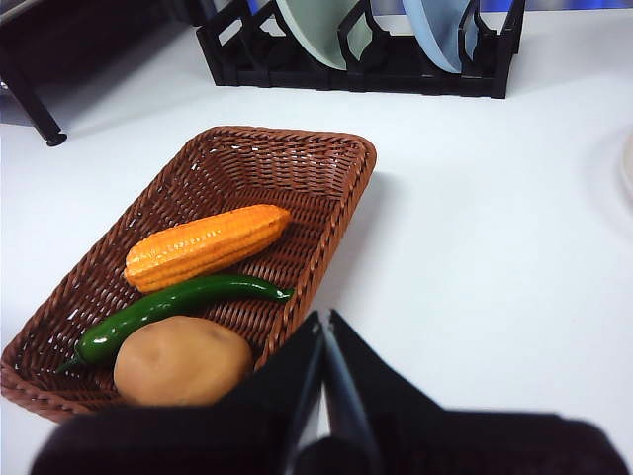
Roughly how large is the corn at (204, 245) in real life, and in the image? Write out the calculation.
Physical span ~ 13.6 cm
Edges: (123, 271), (288, 219)
Apparent span = sqrt((288 - 123)**2 + (271 - 219)**2) = 173 px
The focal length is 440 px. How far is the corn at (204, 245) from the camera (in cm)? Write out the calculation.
Depth = focal length * physical span / apparent span = 440 * 13.6 / 173 = 34.6 cm
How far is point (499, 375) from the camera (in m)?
0.303
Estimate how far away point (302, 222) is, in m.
0.417
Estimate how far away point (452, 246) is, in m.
0.387
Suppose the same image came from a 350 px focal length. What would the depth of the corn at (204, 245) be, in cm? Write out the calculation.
Depth = focal length * physical span / apparent span = 350 * 13.6 / 173 = 27.5 cm
